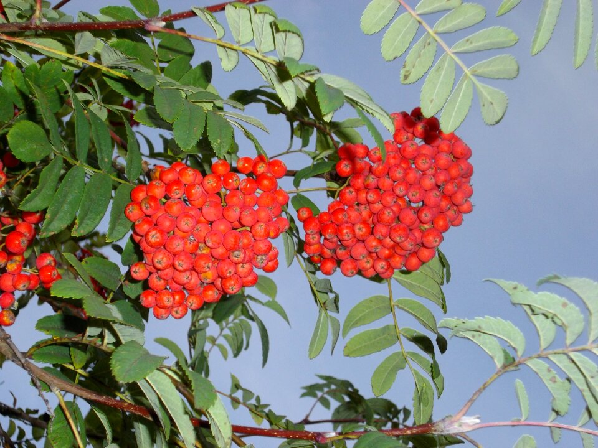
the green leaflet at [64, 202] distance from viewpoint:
39.6 cm
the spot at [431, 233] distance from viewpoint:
46.1 cm
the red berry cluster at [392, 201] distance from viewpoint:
45.6 cm
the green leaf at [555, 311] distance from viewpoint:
35.7 cm
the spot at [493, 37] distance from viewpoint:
40.7 cm
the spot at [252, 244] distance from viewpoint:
42.6 cm
